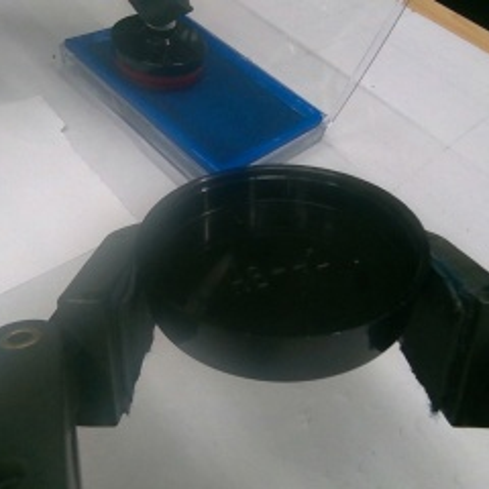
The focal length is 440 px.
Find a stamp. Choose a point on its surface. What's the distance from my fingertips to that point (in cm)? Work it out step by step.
Where the fingertips would meet: pixel (270, 270), depth ≈ 11.2 cm
Stamp: pixel (155, 47), depth ≈ 23.3 cm
Forward = object depth − fingertip depth = 23.3 − 11.2 = 12.1 cm
Right of the fingertips ≈ -5.1 cm
Down from the fingertips ≈ -11.0 cm
Straight-line distance = √(forward² + right² + down²) = √(12.1² + (-5.1)² + (-11.0)²) = 17.1 cm
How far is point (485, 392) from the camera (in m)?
0.07
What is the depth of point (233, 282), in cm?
9.9
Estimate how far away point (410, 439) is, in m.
0.16
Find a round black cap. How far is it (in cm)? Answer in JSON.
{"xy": [284, 269], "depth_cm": 10.1}
